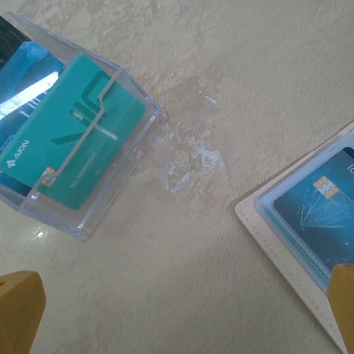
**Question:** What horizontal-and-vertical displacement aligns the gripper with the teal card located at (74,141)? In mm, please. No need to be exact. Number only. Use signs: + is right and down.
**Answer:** [-69, -11]

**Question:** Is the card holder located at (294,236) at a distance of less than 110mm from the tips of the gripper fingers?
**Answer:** yes

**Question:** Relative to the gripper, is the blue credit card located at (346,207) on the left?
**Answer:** no

